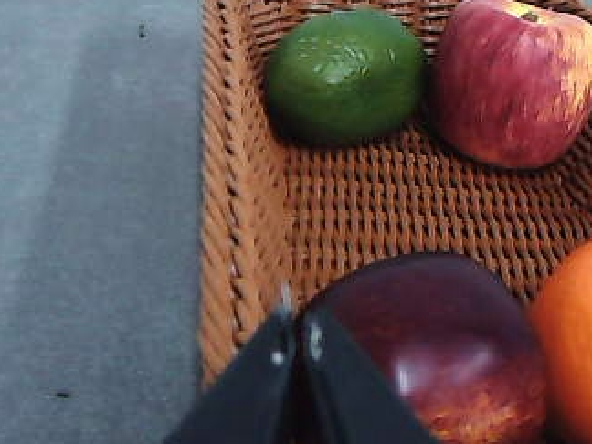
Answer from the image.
### Need depth of the red apple @ <514, 83> from the camera. I need it in millimetres.
Its depth is about 329 millimeters.

### How far does the camera sit from the basket @ <232, 156>? I need it in millimetres.
Depth: 256 millimeters.

### Work out how far the dark red fruit @ <437, 353> is from the camera's viewpoint. I need it in millimetres.
Somewhere near 200 millimeters.

### Which is more close to camera, point <225, 262> or point <348, 174>?
Point <225, 262>.

### Which is more close to camera, point <183, 26> or point <446, 0>?
Looks like point <446, 0>.

### Say the depth of point <519, 362>. I need it in millimetres.
It's about 207 millimeters away.

